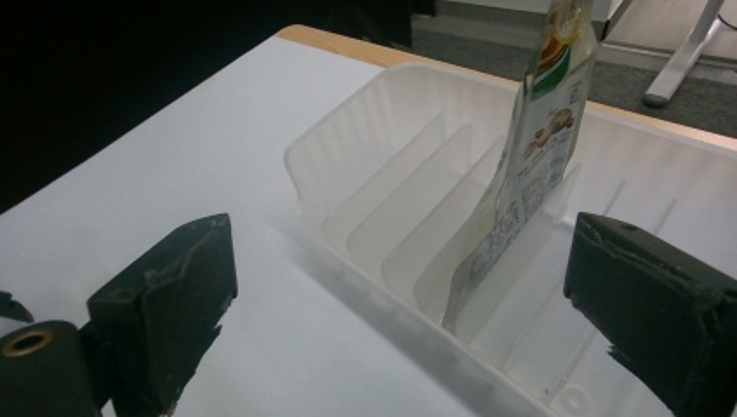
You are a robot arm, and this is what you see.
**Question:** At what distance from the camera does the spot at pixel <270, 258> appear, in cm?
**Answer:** 30.7 cm, roughly.

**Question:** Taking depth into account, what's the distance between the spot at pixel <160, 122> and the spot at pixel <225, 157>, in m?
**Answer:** The distance is about 0.135 m.

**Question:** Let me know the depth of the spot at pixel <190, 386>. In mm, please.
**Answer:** I'd say 253 mm.

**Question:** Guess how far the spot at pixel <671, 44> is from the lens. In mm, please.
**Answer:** It's 1285 mm away.

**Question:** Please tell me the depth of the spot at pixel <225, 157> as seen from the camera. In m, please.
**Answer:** Somewhere near 0.400 m.

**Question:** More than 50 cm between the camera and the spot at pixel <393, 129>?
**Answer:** no

